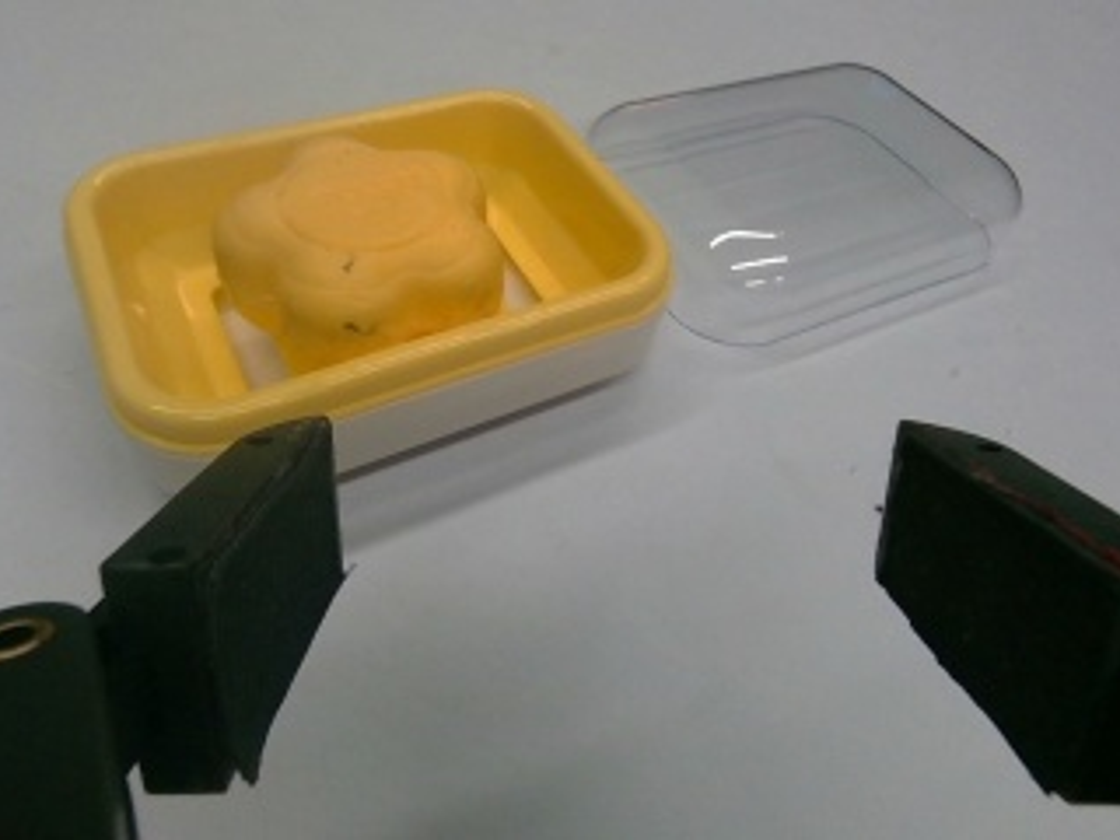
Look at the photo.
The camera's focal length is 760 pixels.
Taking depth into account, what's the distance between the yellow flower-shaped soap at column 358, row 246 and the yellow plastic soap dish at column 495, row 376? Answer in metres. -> 0.040 m
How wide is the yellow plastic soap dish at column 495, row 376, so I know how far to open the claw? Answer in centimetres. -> 12.7 cm
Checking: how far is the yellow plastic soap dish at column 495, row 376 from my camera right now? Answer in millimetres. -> 167 mm
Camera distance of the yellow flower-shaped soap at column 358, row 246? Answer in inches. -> 6.3 in
